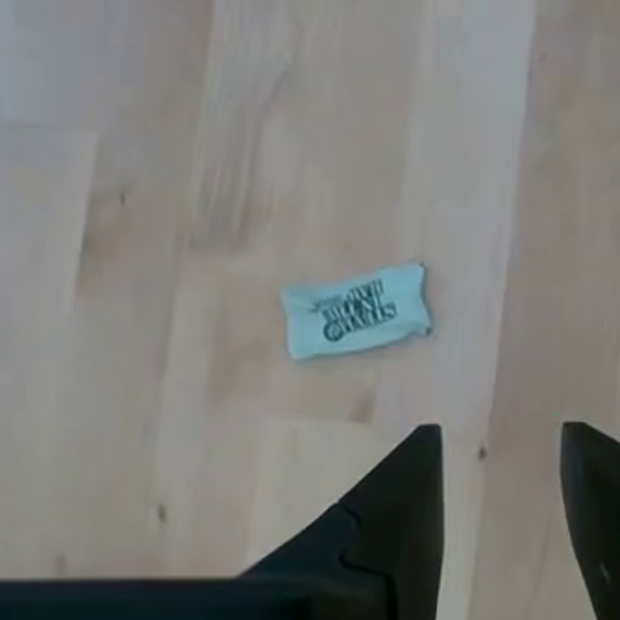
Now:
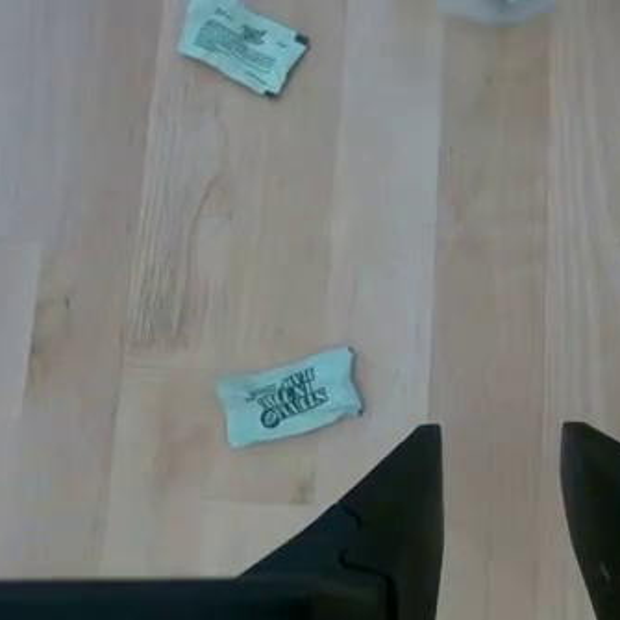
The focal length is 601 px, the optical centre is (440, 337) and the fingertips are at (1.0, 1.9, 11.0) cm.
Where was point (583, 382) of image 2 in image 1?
out of view
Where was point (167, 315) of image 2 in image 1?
[228, 218]
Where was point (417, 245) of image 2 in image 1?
[499, 160]
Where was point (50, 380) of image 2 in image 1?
[103, 277]
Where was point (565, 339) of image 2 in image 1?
out of view
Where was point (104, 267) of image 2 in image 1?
[162, 163]
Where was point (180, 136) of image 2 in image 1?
[248, 24]
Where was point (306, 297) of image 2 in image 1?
[377, 207]
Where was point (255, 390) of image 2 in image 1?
[319, 300]
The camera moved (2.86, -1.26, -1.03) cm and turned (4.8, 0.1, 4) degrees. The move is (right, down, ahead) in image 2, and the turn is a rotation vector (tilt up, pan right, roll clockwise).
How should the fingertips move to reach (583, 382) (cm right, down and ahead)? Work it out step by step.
Match in image 1: out of view, so can't triangulate
Estimated depth ≈ 23.8 cm
Right of the camera = (x − centre x) × depth / focal length = (583 − 440) × 23.8 / 601 = 5.7 cm
Down from the camera = (y − centre y) × depth / focal length = (382 − 337) × 23.8 / 601 = 1.8 cm
From the fingertips = (right, down, depth) − fingertips = (5.7, 1.8, 23.8) − (1.0, 1.9, 11.0) = (4.7, -0.1, 12.8) cm
Between the fingers? no
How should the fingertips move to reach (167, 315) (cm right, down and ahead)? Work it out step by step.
Match in image 1: (228, 218)
Lens distortion: small
Without the rotation = (228, 218) rotated by (-4.8, -0.1, -4) degrees = (223, 284)
Shift in x = 223 − 167 = 56 px
Pixels from centre = 223 − 440 = -217 px
Depth = (focal length × move right − pixels from centre × move ahead) / shift = (601 × 2.86 − (-217) × (-1.03)) / 56 = (1718.86 − 223.51) / 56 = 1495.35 / 56 = 26.7 cm
Right of the camera = (x − centre x) × depth / focal length = (167 − 440) × 26.7 / 601 = -12.1 cm
Down from the camera = (y − centre y) × depth / focal length = (315 − 337) × 26.7 / 601 = -1.0 cm
From the fingertips = (right, down, depth) − fingertips = (-12.1, -1.0, 26.7) − (1.0, 1.9, 11.0) = (-13.1, -2.9, 15.7) cm
Between the fingers? no
